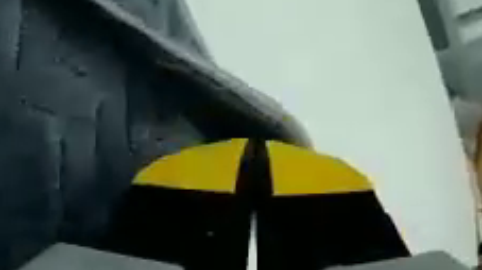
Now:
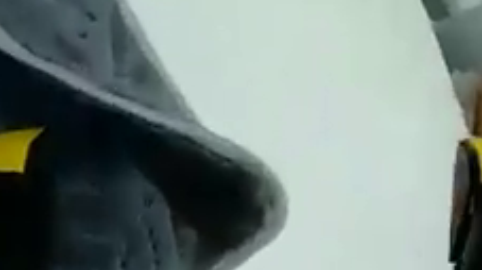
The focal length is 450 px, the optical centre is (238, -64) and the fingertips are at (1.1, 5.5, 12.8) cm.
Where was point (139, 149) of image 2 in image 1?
[191, 106]
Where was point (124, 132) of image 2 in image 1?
[181, 89]
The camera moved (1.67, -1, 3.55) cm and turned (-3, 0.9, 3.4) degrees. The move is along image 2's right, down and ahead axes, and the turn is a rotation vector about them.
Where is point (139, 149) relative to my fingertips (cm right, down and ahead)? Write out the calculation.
Same point in image 1: (191, 106)
Lens distortion: too large to triangulate
Depth by eye ≈ 13.5 cm
Right of the camera ≈ -3.3 cm
Down from the camera ≈ 7.1 cm
Offset = (right, down, depth) − fingertips = (-3.3, 7.1, 13.5) − (1.1, 5.5, 12.8) = (-4.4, 1.6, 0.7) cm
Between the fingers? maybe
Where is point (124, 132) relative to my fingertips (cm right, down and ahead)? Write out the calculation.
Same point in image 1: (181, 89)
Lens distortion: too large to triangulate
Depth by eye ≈ 13.3 cm
Right of the camera ≈ -3.7 cm
Down from the camera ≈ 6.4 cm
Offset = (right, down, depth) − fingertips = (-3.7, 6.4, 13.3) − (1.1, 5.5, 12.8) = (-4.8, 0.9, 0.5) cm
Between the fingers? maybe
